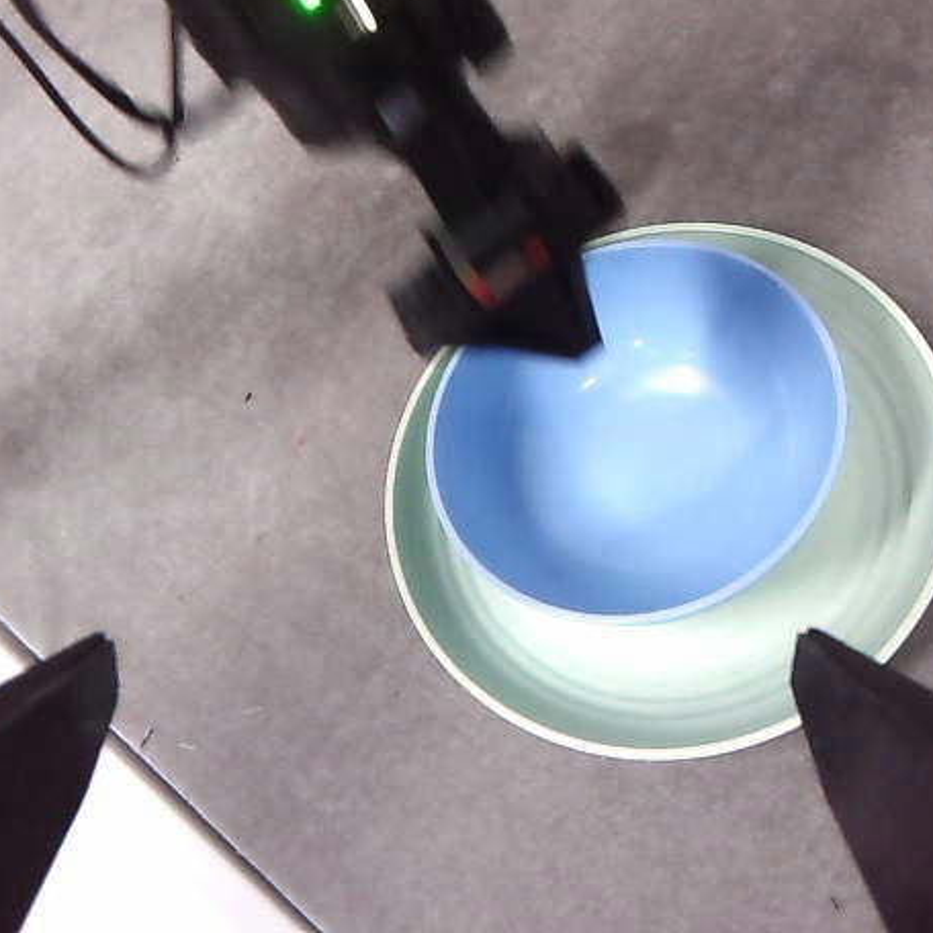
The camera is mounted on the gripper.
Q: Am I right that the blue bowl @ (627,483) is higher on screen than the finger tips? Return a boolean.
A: true
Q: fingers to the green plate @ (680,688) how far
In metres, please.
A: about 0.204 metres
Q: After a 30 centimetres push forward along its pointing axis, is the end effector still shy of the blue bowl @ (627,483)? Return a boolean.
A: false
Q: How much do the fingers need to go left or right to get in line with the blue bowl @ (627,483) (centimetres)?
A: right 6.4 centimetres
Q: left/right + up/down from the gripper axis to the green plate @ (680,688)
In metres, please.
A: right 0.074 metres, down 0.116 metres
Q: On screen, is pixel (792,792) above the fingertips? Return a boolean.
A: false
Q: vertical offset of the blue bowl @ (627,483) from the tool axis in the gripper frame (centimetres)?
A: down 6.9 centimetres
